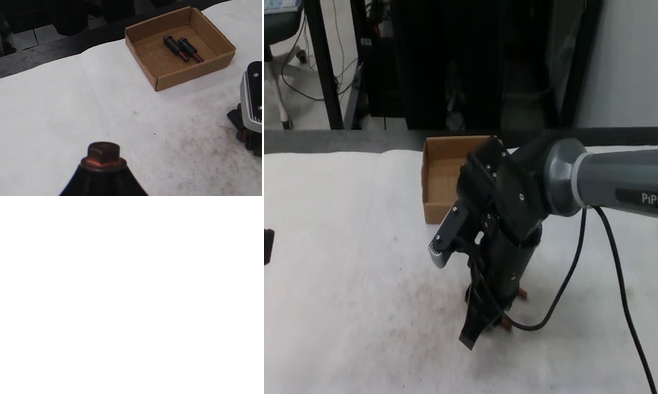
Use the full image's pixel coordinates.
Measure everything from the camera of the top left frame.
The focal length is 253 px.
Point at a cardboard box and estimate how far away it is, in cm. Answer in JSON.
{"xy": [195, 67], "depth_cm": 45.1}
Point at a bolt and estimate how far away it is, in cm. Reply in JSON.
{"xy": [102, 153], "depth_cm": 10.8}
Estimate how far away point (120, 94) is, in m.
0.481
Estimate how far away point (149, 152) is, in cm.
40.9
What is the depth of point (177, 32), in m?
0.554
